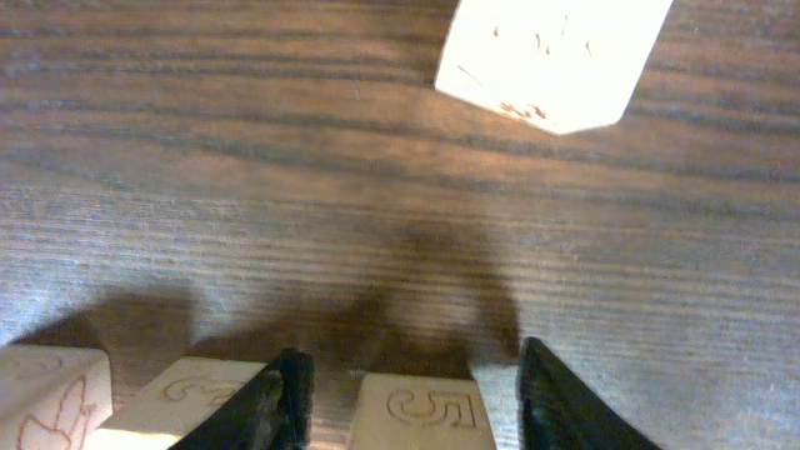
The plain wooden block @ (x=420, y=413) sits 1.2 centimetres from the gripper's fingertips.
